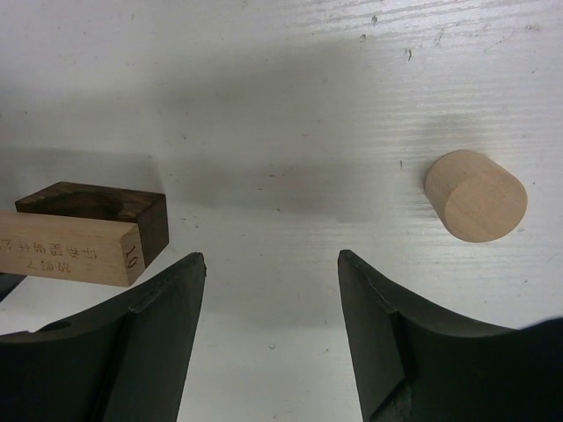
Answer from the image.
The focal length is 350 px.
What's the camera depth reading for the surface at (161, 18)? Answer in centimeters. No need to be exact. Number only. 14
Tell me how far into the scene the surface at (10, 221) sits, measured from the camera. Answer in centimeters. No need to be exact. Number only. 15
Identify whichever of the surface at (537, 170) and the surface at (492, 193) lies farther from the camera. surface at (537, 170)
How far does the surface at (435, 125) lie from the point of view of this shot? Answer in centimeters. No need to be exact. Number only. 14
